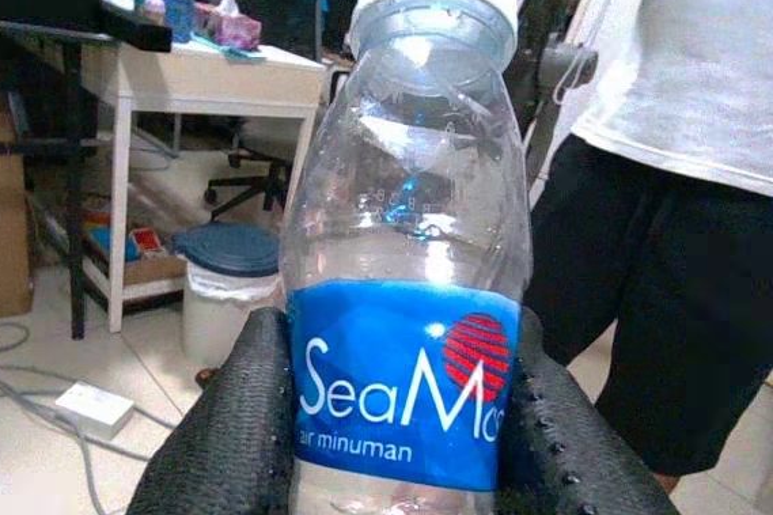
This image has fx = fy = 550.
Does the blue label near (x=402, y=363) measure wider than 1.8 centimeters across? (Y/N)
Y

